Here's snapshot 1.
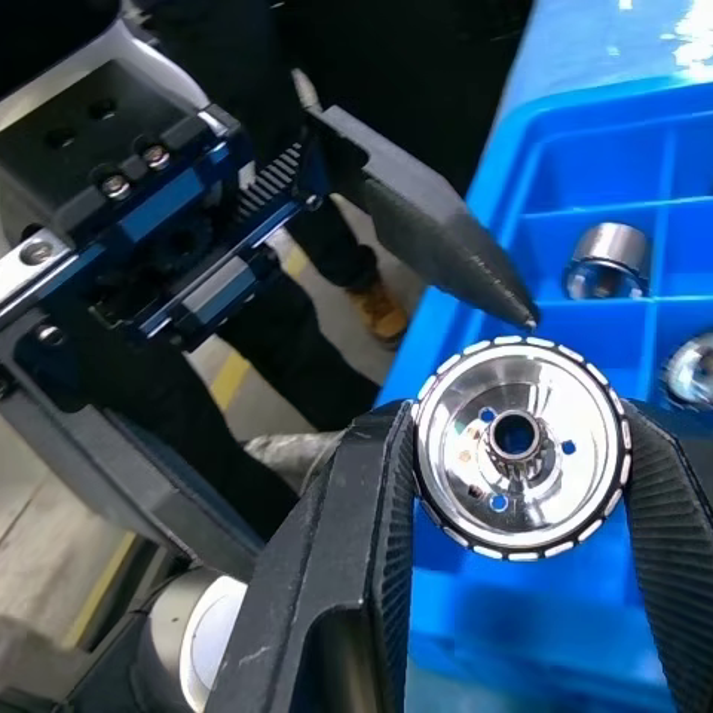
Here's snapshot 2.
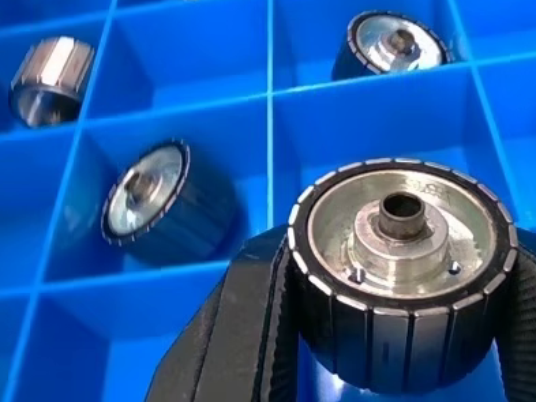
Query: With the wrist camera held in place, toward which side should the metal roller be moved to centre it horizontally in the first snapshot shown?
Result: left
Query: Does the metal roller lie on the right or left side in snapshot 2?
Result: right
